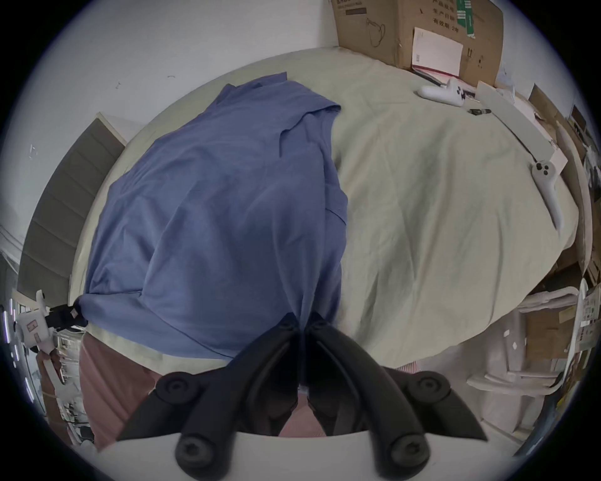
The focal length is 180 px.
### how far past pixel column 304, row 185 is pixel column 249, row 144, depth-wise
A) 2.6cm
B) 10.1cm
C) 5.1cm
C) 5.1cm

### From the camera's point of view, is pixel column 235, row 151 or pixel column 160, row 309 farther away?
A) pixel column 160, row 309
B) pixel column 235, row 151
B) pixel column 235, row 151

### Farther one, pixel column 295, row 118 or pixel column 352, row 255?
A) pixel column 295, row 118
B) pixel column 352, row 255
A) pixel column 295, row 118

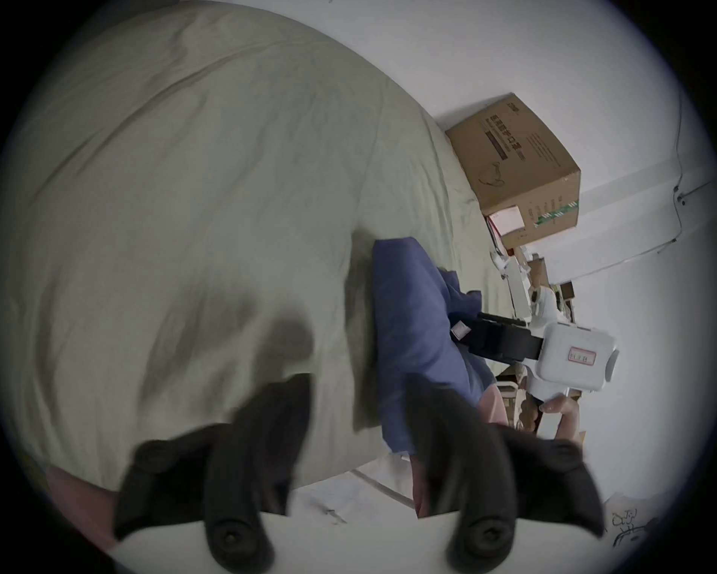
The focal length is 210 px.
### From the camera's point of view, is pixel column 303, row 275 or pixel column 449, row 259 farther away?
A) pixel column 303, row 275
B) pixel column 449, row 259
B) pixel column 449, row 259

### Farther one, pixel column 314, row 338 or pixel column 214, row 347?
A) pixel column 314, row 338
B) pixel column 214, row 347
A) pixel column 314, row 338

